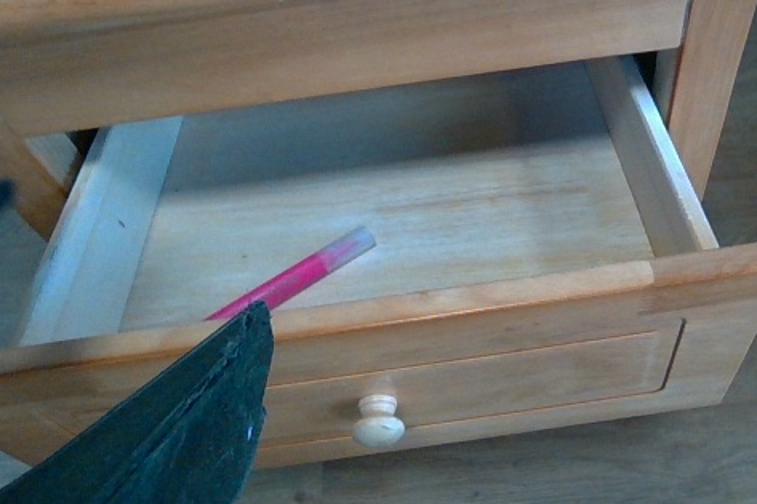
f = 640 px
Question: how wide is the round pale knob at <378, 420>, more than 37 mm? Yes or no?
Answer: No.

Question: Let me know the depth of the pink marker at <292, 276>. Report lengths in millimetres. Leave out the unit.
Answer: 394

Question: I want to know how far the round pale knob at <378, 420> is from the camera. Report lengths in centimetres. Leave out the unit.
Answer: 29.3

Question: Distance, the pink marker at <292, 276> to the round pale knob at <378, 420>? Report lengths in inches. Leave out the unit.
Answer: 5.2

